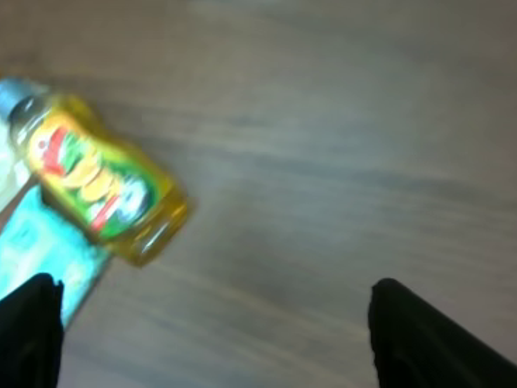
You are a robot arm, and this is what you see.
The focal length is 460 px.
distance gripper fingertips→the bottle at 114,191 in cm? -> 20.2
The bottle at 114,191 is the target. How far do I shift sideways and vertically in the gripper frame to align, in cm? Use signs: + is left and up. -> (7.2, -8.0)
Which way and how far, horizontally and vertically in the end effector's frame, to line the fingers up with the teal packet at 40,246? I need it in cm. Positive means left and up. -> (12.5, -12.2)
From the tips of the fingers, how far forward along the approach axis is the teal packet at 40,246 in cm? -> 16.9
